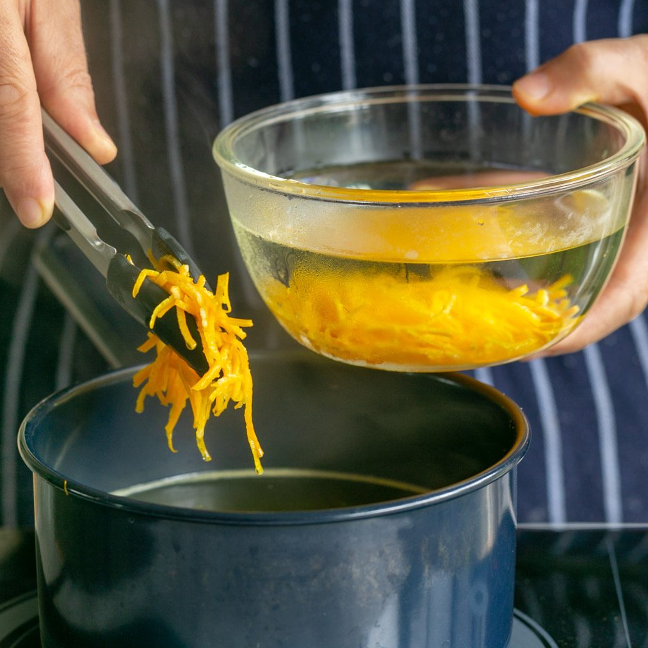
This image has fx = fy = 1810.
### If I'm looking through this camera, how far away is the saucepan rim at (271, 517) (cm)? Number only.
55.3

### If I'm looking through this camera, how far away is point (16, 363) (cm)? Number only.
87.8

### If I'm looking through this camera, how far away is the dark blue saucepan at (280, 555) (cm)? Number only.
55.9

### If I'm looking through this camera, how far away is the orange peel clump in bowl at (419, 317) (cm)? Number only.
62.0

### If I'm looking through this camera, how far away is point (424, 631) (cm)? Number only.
57.8

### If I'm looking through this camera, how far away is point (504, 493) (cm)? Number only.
59.5

